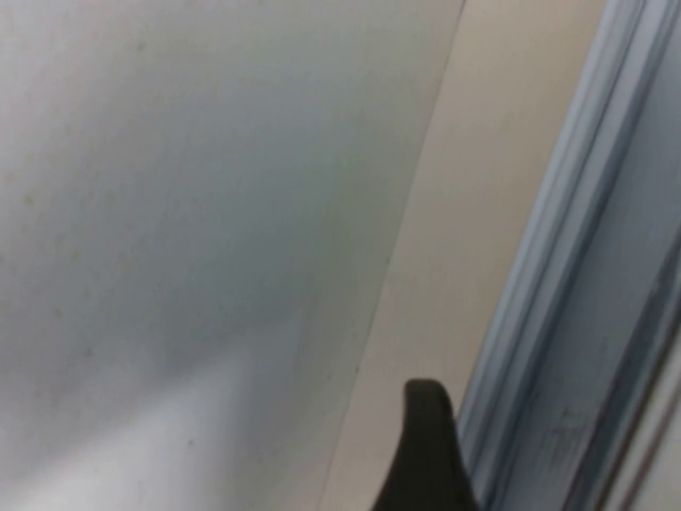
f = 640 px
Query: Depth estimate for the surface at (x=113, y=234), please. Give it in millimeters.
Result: I'd estimate 77 mm.
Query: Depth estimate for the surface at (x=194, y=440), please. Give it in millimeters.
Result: I'd estimate 109 mm.
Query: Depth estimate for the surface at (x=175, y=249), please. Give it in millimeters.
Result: I'd estimate 88 mm.
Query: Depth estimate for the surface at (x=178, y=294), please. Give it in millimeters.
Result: I'd estimate 92 mm.
